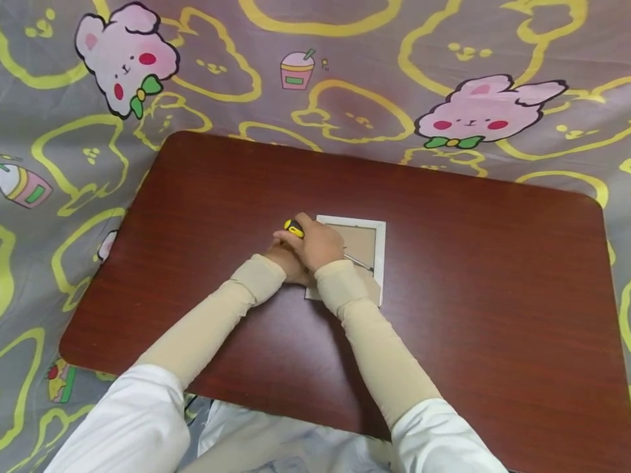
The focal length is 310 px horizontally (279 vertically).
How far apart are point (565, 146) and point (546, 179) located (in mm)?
138

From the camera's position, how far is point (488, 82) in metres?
0.462

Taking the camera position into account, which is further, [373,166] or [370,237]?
[373,166]

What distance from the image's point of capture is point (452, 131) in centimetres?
57.7

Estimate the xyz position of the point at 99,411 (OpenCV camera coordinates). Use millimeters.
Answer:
(-218, 196, 302)

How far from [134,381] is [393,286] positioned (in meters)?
0.470

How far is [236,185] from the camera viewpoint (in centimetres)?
71.5

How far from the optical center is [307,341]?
0.567m

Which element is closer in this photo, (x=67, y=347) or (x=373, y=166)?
(x=67, y=347)

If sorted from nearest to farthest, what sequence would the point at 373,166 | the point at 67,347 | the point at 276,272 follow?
the point at 276,272 < the point at 67,347 < the point at 373,166

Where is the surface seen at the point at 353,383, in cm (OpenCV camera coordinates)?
(6.7, 28.4, 54.5)

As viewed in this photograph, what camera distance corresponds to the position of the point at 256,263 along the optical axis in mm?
499

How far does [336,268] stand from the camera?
1.556 ft

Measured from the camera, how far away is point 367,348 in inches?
16.72

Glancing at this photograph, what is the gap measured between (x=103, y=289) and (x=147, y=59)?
478 millimetres

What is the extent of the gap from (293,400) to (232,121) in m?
0.638

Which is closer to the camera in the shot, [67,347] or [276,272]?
[276,272]

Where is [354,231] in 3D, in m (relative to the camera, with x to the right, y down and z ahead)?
(0.079, -0.011, 0.635)

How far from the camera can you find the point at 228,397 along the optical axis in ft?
1.743

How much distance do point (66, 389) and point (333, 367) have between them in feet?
1.678

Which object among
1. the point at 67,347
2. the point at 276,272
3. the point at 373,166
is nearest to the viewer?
the point at 276,272

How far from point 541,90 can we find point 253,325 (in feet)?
2.063

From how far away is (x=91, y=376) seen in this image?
2.048ft
